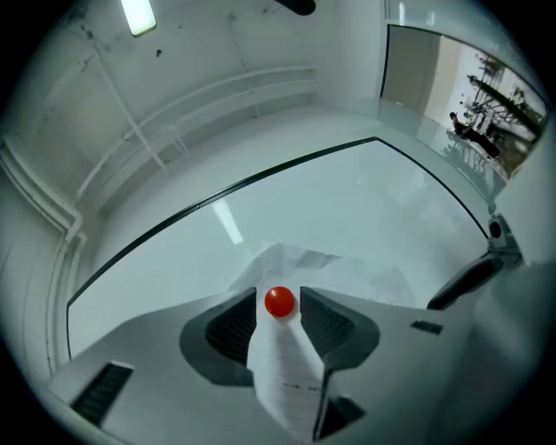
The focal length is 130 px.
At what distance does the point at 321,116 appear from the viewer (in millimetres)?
1300

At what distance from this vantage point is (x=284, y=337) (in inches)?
4.01

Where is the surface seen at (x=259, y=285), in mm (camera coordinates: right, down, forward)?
(-22, 69, 133)

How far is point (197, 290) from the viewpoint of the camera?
125 mm

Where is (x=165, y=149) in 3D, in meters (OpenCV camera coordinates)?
(-1.406, -0.903, 1.190)

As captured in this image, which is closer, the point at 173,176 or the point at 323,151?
the point at 323,151

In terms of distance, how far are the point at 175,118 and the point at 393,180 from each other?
2.035 metres

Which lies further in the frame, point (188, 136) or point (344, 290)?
point (188, 136)

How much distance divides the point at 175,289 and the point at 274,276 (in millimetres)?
125

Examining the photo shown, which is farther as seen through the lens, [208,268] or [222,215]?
[222,215]

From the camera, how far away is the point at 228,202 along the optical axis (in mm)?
191

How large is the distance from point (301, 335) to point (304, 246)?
0.310 feet

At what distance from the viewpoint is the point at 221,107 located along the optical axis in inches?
43.83

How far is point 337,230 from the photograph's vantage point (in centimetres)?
15.9

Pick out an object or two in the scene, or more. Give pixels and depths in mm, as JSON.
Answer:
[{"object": "magnet", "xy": [278, 302], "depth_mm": 112}]

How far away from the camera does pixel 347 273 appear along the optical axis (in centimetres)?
13.1

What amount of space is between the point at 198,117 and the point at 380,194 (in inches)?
67.81

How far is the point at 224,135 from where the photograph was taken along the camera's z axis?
133.5cm
